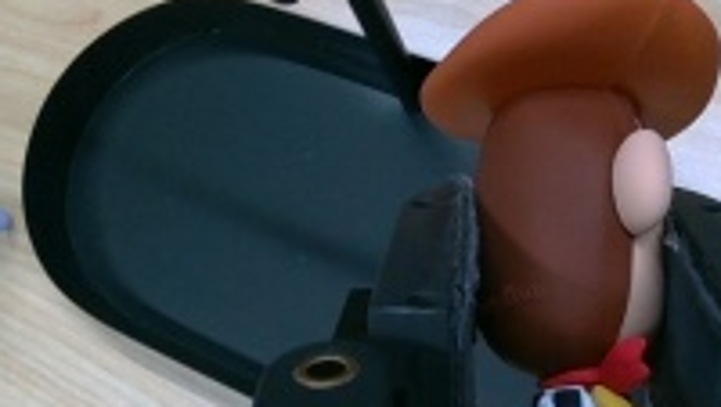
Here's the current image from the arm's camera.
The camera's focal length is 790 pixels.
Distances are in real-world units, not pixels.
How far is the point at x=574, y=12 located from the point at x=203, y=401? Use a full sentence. The vector from the point at x=574, y=12 to the point at x=203, y=401 has a length of 11.7 inches.
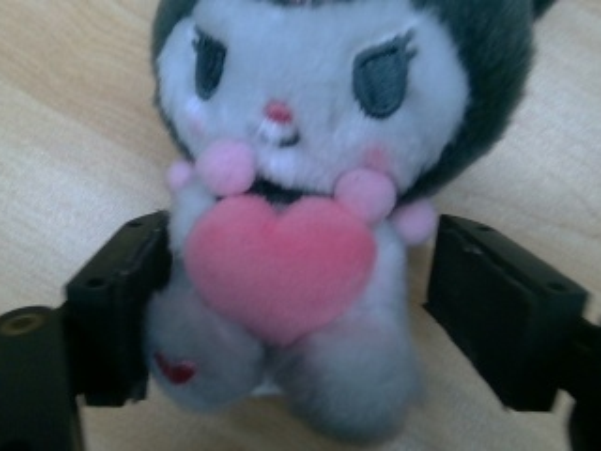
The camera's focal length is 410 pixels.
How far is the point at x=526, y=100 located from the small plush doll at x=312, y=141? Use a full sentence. The vector from the point at x=526, y=100 to the small plush doll at x=312, y=141 has a length of 3.2 inches.
